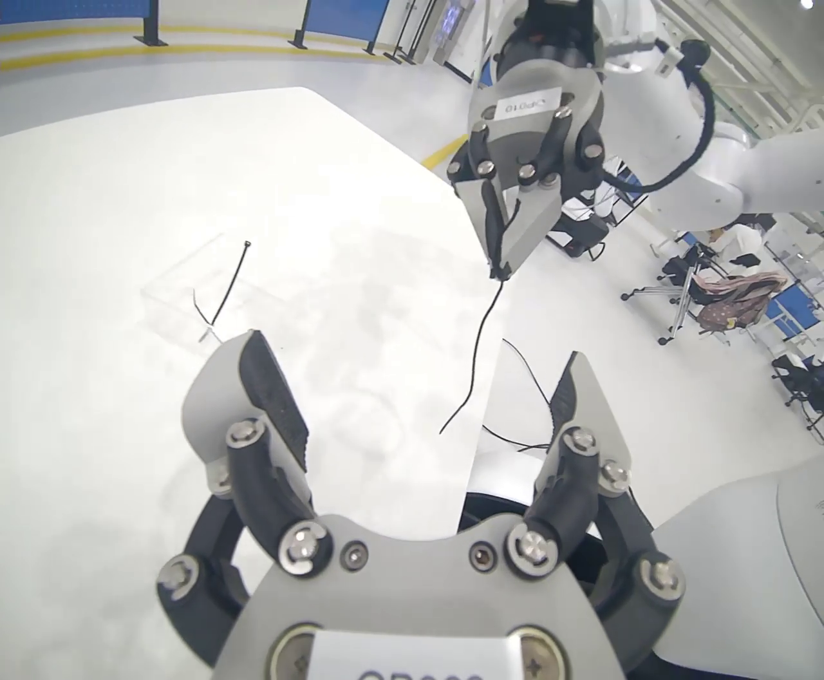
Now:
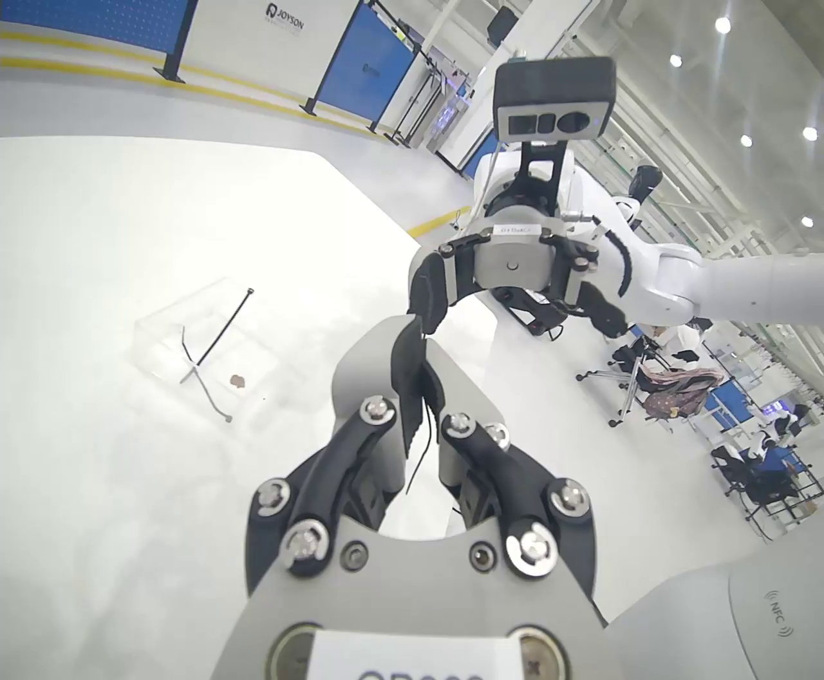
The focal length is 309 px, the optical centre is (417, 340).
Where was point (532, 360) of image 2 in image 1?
[571, 283]
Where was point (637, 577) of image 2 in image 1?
[689, 489]
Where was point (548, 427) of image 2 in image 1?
[592, 351]
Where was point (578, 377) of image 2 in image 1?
[623, 296]
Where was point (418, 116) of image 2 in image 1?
[419, 24]
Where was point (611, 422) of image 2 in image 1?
[661, 340]
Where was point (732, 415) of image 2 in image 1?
[797, 322]
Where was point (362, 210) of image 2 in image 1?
[361, 141]
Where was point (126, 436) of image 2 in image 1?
[157, 395]
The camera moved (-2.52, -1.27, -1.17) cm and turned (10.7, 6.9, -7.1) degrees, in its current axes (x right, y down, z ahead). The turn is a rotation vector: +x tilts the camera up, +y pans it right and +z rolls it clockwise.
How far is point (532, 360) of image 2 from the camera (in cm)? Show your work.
Match in image 1: (571, 283)
Lens distortion: small
With the camera's turn undone = (571, 283) rotated by (-10.7, -6.9, 7.1) degrees = (528, 359)
Shift in x = 528 − 532 = -4 px, too small to triangulate
Depth ≈ 247.0 cm
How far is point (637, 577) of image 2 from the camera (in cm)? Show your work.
Match in image 1: (689, 489)
Lens distortion: too large to triangulate
Depth ≈ 154.0 cm
